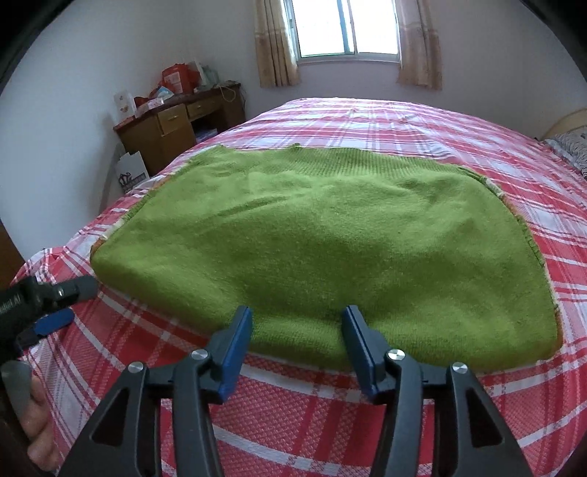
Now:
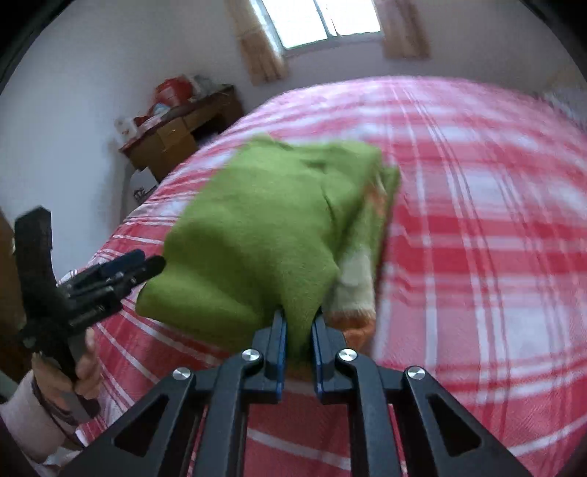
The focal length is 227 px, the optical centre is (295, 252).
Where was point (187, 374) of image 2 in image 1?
on the gripper
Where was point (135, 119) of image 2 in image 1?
[135, 99]
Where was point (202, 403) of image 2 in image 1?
on the gripper
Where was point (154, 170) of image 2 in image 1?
[145, 156]
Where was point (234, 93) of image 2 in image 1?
[239, 92]
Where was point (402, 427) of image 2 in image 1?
on the gripper
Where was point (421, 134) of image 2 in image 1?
[482, 163]
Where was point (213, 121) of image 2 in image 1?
[214, 116]
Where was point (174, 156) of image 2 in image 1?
[170, 144]
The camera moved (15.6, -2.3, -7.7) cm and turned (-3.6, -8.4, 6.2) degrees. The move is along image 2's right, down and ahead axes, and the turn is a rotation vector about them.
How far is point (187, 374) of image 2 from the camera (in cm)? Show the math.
Same point in image 1: it moves with the camera, so can't triangulate
Estimated depth ~ 6.4 cm
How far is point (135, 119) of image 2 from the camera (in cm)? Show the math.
Same point in image 1: (135, 99)
Lens distortion: too large to triangulate
Estimated depth ~ 137.2 cm
